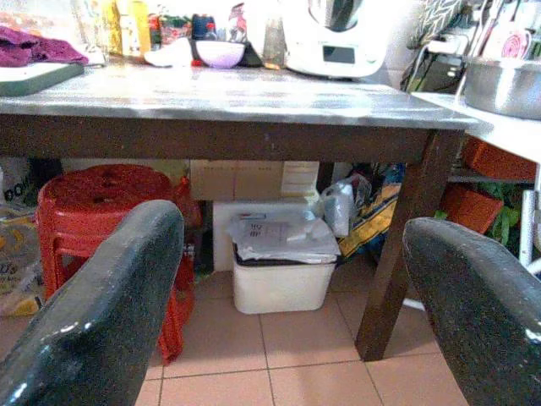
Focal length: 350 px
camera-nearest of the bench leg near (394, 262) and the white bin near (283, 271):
The bench leg
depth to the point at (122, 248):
7.1 cm
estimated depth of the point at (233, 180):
109.8 cm
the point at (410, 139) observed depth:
62.0 cm
